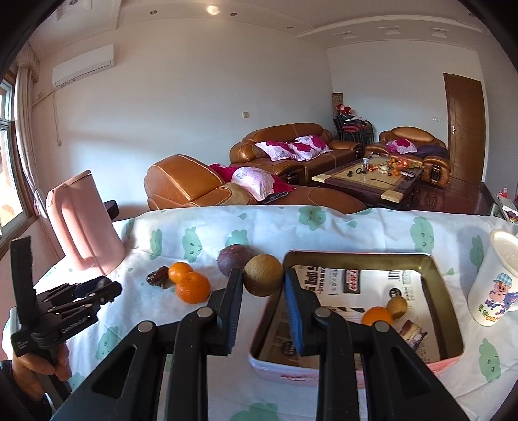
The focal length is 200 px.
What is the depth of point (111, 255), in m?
0.34
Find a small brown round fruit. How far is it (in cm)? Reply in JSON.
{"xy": [263, 274], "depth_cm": 11.4}
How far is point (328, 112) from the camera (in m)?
3.67
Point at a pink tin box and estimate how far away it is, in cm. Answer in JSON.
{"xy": [421, 259], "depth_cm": 19.5}
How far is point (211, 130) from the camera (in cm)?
236.1
